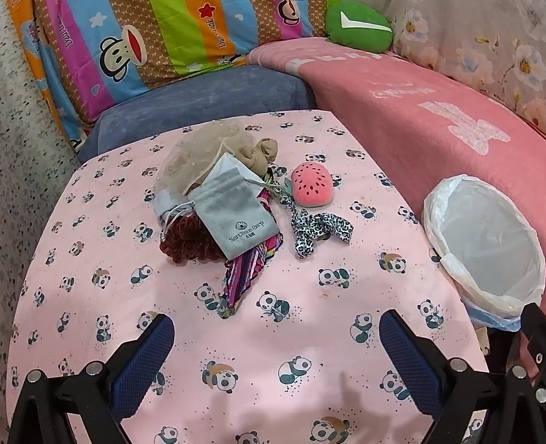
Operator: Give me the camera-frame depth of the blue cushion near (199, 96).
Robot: 732 millimeters
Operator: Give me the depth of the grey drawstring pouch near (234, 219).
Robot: 289 millimeters
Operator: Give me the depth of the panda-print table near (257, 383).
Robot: 199 millimeters
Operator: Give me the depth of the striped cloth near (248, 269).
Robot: 268 millimeters
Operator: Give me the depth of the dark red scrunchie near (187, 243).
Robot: 286 millimeters
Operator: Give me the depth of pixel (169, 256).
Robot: 286 millimeters
